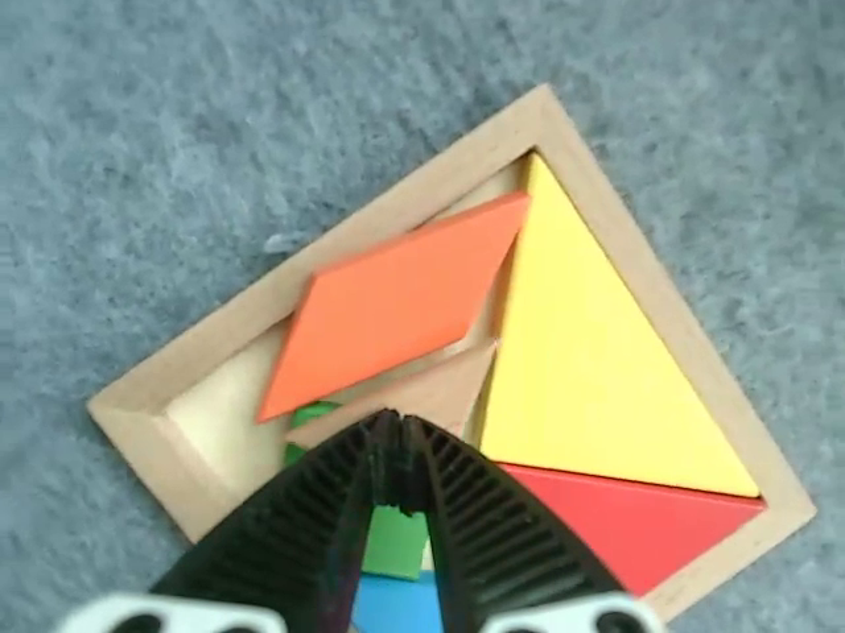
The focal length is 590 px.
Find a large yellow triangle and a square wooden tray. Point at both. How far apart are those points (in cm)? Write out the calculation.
Large yellow triangle: pixel (590, 396), depth ≈ 13.5 cm
Square wooden tray: pixel (177, 416), depth ≈ 13.5 cm
Difference in the image plane ≈ 9.4 cm
Depth difference = 13.5 - 13.5 = 0.0 cm
Straight-line distance = √(difference in the image plane² + depth difference²) = √(9.4² + 0.0²) = 9.4 cm
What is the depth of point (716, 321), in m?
0.146
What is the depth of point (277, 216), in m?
0.133
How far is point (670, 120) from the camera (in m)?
0.138
